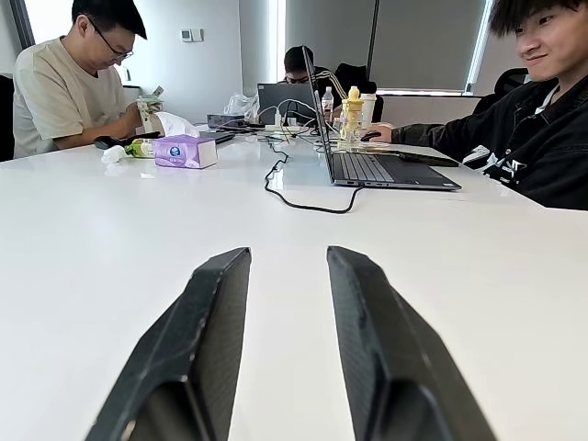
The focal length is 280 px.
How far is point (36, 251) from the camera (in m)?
0.321
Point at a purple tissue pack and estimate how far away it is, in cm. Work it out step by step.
Position in the image: (180, 151)
Endpoints: (185, 135), (185, 167)
Span in pixels = 167 - 135 = 32 px
True span ≈ 7.6 cm
Distance from the camera = focal length × true span / span in pixels = 280 × 7.6 / 32 = 66.5 cm
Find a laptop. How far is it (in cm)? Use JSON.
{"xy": [350, 169], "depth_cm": 69.3}
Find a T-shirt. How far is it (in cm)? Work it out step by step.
Position in the image: (60, 101)
Endpoints: (51, 41), (71, 135)
Span in pixels = √((71 - 51)² + (135 - 41)²) = 96 px
True span ≈ 30.3 cm
Distance from the camera = focal length × true span / span in pixels = 280 × 30.3 / 96 = 88.4 cm
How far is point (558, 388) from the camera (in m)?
0.187
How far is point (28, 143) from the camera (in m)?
0.941
